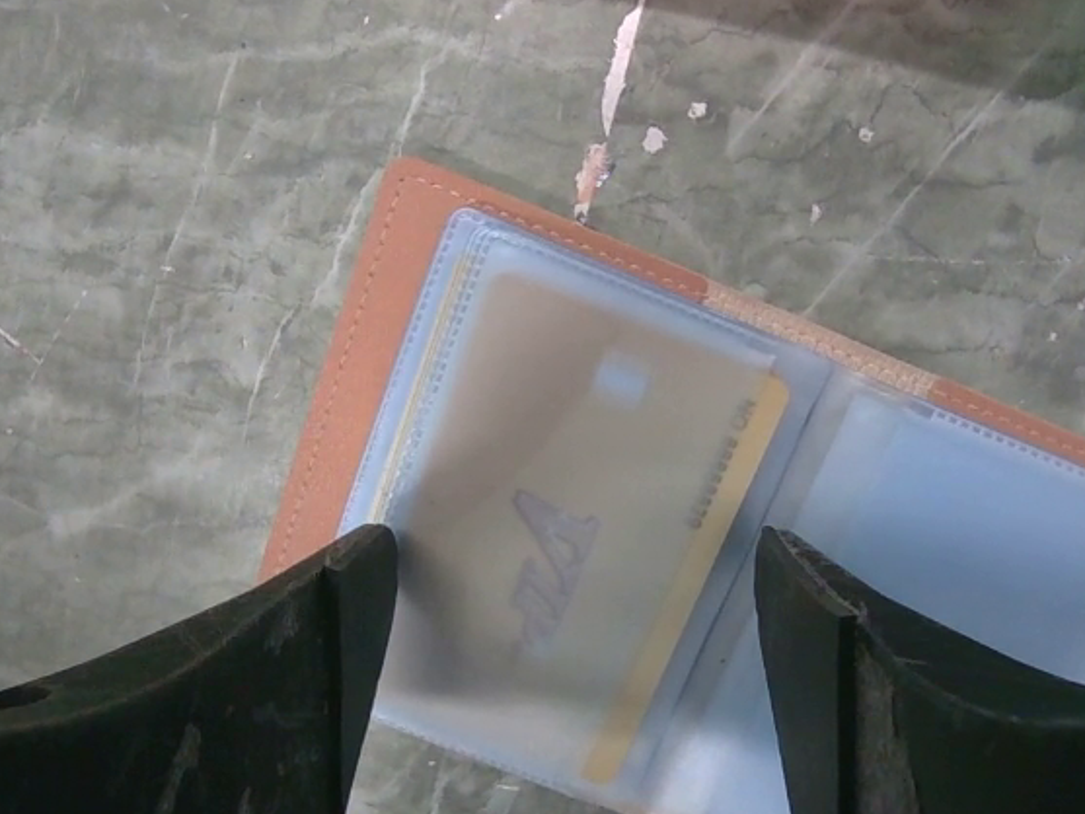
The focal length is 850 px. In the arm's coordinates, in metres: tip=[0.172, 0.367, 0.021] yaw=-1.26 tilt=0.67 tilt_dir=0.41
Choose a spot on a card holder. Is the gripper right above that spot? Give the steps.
Card holder: at (583, 413)
Spot straight below the gripper: (582, 536)
Gap right in the image ≈ 0.000 m
Gap up in the image ≈ 0.024 m
Image right, in the arm's axes = (cos(yaw), sin(yaw)) = (cos(-1.26), sin(-1.26)) = (0.306, -0.952)
Image up, in the arm's axes = (-sin(yaw), cos(yaw)) = (0.952, 0.306)
Move = gap right · image right + gap up · image up = 0.000 · (0.306, -0.952) + 0.024 · (0.952, 0.306) = (0.023, 0.007) m
New position = tip + move = (0.172, 0.367) + (0.023, 0.007) = (0.195, 0.374) m
Length of the move = √(0.023² + 0.007²) = 0.024 m
Lined up (within 0.02 m)? 0.024 ≥ 0.02, so no
